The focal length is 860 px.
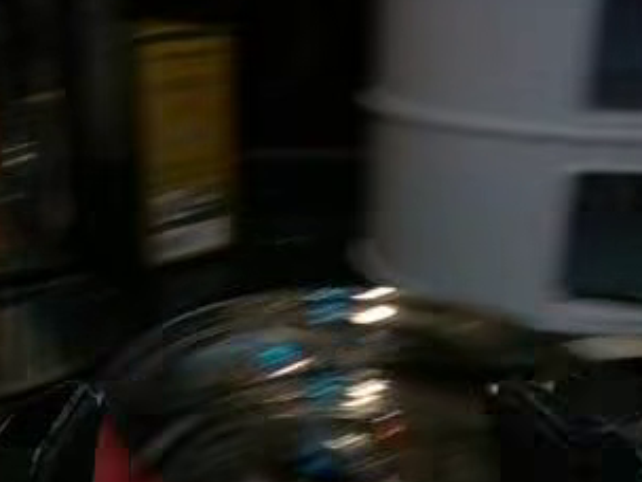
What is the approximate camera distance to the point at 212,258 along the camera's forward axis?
56.0cm

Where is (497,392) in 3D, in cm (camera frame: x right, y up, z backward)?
(2.4, -2.1, -11.8)

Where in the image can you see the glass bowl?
[324, 432]

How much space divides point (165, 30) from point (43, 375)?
0.229m

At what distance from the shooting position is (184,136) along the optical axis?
1.729 ft

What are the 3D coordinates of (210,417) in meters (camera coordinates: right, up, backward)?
(-0.040, -0.063, -0.303)

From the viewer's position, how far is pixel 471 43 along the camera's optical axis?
1.423 feet

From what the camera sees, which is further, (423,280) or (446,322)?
(423,280)

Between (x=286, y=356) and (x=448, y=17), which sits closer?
(x=286, y=356)

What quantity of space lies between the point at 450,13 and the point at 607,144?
0.098 metres

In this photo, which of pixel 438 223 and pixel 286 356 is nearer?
pixel 286 356

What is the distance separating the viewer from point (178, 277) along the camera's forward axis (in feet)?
1.731

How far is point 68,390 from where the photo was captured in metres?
0.098

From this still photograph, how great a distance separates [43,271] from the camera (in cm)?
41.7

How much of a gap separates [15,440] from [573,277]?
39.0cm

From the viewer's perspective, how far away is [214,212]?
0.555 m

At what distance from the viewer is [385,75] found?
0.491m

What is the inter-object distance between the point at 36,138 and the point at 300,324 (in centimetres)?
16.5
